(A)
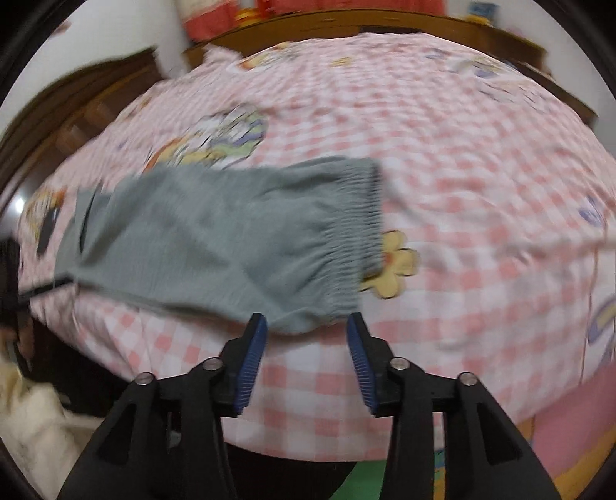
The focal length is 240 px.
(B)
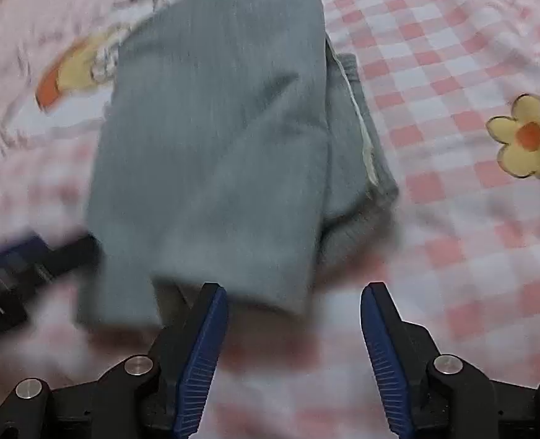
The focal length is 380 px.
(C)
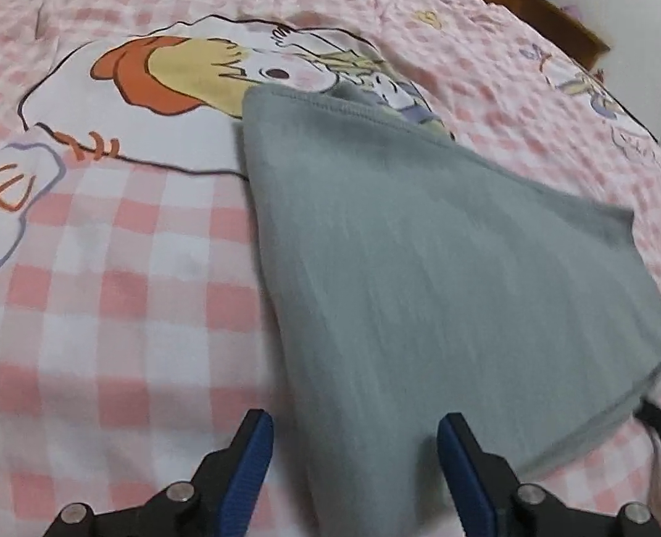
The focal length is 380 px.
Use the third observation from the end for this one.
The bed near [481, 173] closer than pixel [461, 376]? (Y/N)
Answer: N
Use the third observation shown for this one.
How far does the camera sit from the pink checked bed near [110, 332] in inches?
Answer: Estimated at 4.1in.
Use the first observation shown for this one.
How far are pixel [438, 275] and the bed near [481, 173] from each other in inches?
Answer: About 5.6in apart.
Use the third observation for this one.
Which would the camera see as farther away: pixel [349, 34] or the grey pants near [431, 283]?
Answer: That's pixel [349, 34].
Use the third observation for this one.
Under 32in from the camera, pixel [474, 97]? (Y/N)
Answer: Y
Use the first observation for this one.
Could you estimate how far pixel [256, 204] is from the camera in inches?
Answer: 8.3in from the camera.
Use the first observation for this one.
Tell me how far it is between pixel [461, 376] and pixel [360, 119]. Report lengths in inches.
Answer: approx 12.5in
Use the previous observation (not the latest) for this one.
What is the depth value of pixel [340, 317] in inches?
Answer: Roughly 6.5in.
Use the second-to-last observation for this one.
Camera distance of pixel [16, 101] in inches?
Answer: About 16.1in from the camera.
